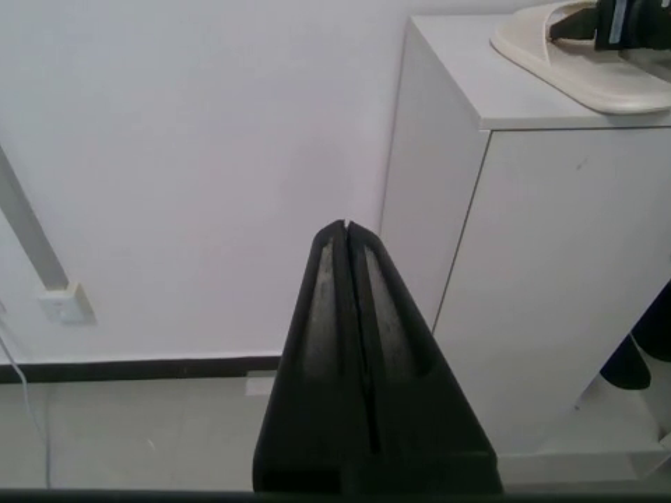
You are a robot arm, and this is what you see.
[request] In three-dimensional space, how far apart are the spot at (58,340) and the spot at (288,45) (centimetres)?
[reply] 59.7
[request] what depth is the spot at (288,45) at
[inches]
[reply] 18.4
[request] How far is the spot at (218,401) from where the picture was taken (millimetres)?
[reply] 784
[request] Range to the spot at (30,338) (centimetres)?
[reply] 70.8
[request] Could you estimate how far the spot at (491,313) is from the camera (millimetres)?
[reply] 408
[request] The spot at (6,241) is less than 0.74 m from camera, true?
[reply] Yes.
